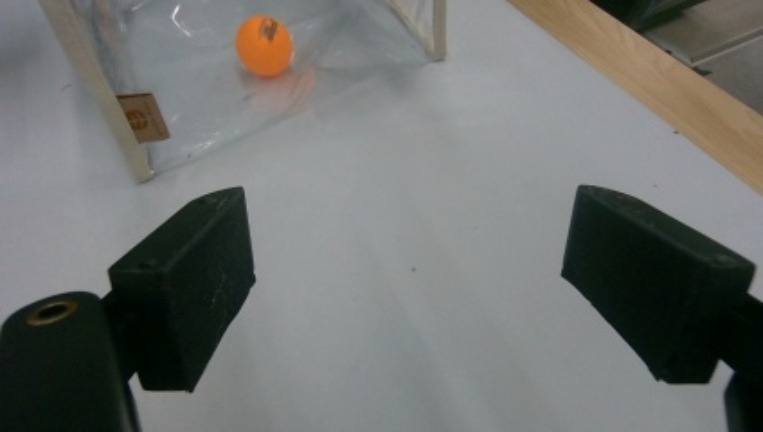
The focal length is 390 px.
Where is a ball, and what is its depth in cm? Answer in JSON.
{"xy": [265, 45], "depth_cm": 27.7}
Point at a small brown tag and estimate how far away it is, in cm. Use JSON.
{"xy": [143, 117], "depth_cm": 21.7}
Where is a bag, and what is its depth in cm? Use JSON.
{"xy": [89, 81], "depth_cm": 19.1}
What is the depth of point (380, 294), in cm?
20.7
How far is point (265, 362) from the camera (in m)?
0.189
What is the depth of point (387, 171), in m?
0.250
